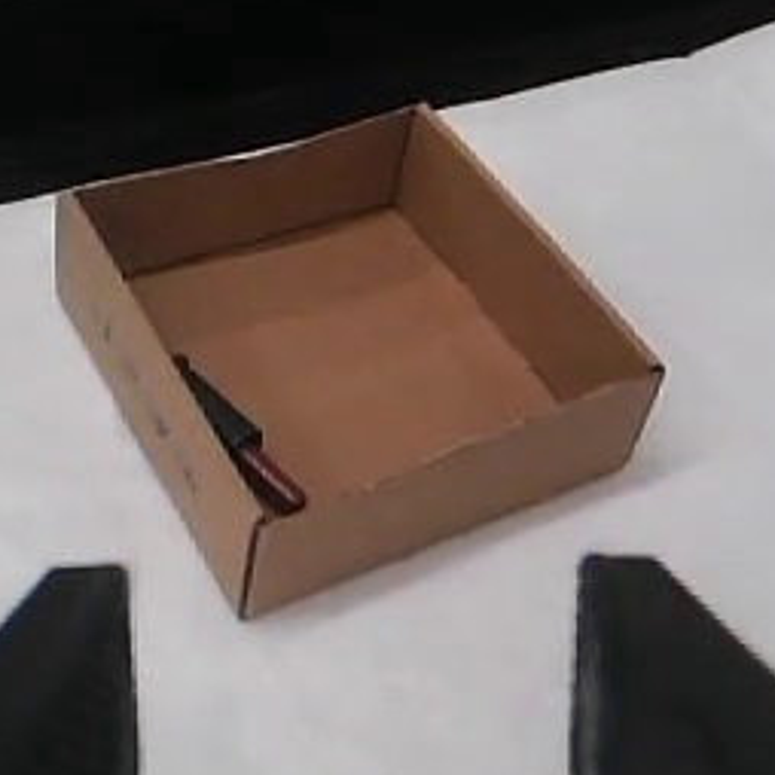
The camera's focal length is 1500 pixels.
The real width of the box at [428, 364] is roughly 15.5 cm.
